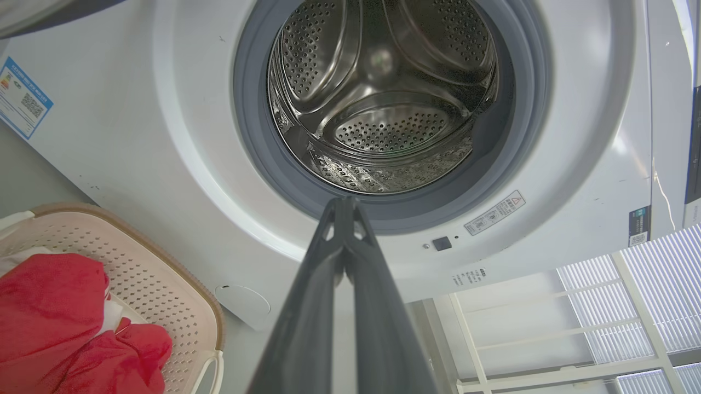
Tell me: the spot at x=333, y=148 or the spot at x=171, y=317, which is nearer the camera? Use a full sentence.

Comparing how far the spot at x=333, y=148 and the spot at x=171, y=317 are from the camera, the nearer is the spot at x=171, y=317.

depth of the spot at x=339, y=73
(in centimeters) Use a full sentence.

From the lens, the spot at x=339, y=73 is about 64.8 cm away.

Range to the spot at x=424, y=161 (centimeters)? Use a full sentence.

Looking through the camera, the spot at x=424, y=161 is about 72.9 cm away.

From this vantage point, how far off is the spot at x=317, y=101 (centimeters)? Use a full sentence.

Along the camera's viewing axis, the spot at x=317, y=101 is 70.0 cm out.

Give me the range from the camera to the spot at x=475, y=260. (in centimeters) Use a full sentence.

Along the camera's viewing axis, the spot at x=475, y=260 is 39.1 cm out.

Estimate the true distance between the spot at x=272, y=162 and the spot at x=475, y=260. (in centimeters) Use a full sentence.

As the crow flies, the spot at x=272, y=162 to the spot at x=475, y=260 is 31.9 cm.

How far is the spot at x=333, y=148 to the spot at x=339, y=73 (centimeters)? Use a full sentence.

The straight-line distance between the spot at x=333, y=148 and the spot at x=339, y=73 is 19.8 cm.

